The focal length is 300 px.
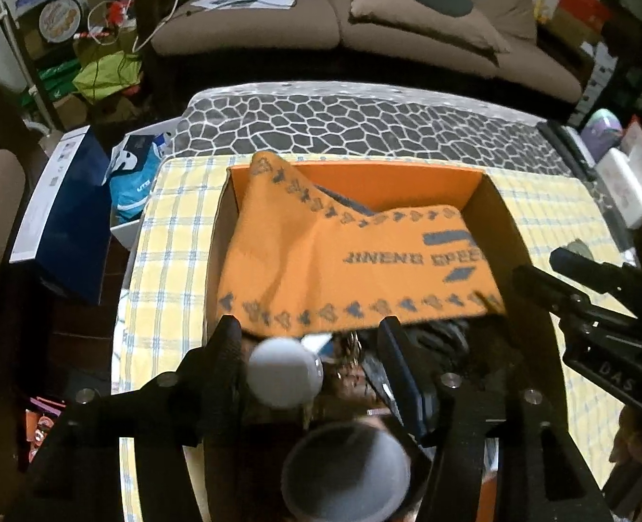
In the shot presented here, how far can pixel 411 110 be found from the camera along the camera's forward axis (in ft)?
1.42

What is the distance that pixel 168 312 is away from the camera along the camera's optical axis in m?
0.25

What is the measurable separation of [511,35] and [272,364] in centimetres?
174.9

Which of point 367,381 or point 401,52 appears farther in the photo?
point 401,52

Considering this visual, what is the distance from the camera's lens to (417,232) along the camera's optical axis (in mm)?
243

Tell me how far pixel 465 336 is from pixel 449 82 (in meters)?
1.02

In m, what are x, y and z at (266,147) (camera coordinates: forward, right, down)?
(0.360, -0.070, -0.147)

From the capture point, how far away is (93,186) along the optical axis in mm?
601

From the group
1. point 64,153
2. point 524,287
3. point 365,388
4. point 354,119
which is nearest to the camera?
point 524,287

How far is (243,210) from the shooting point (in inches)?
7.61

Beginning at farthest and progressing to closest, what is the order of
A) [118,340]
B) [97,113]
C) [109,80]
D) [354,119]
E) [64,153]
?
1. [97,113]
2. [109,80]
3. [64,153]
4. [354,119]
5. [118,340]

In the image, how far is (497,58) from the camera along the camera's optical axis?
767 millimetres

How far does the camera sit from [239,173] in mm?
222

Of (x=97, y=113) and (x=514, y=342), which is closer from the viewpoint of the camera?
(x=514, y=342)

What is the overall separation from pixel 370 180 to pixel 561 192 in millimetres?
418

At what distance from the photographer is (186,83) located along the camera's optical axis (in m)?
0.82

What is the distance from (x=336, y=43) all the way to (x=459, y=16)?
1.433 ft

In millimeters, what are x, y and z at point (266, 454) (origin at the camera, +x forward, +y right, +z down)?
(180, -38, 141)

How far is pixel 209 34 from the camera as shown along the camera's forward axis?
2.122 ft

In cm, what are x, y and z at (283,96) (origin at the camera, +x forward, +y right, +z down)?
(42.0, -5.7, -26.1)

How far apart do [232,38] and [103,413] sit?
3.135ft

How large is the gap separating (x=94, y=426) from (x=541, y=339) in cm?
27.4

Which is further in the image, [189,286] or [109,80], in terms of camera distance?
[109,80]
